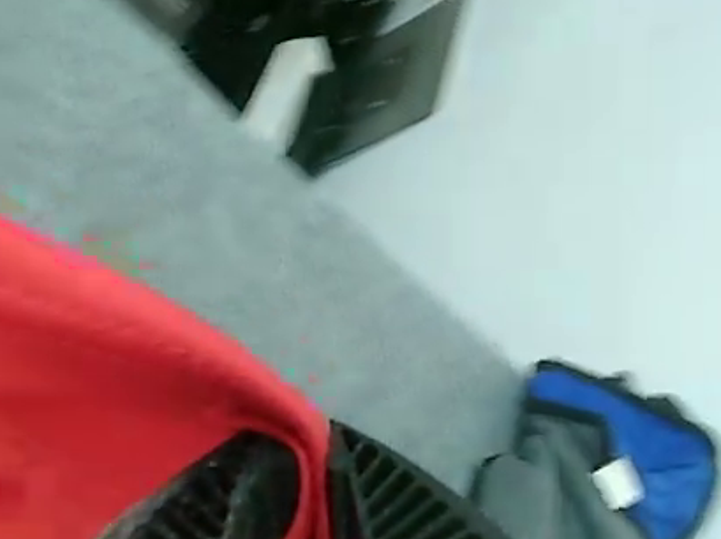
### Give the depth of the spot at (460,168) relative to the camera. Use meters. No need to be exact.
0.79 m.

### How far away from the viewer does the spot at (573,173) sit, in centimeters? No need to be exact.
67 cm.

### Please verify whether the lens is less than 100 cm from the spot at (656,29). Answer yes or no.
Yes.

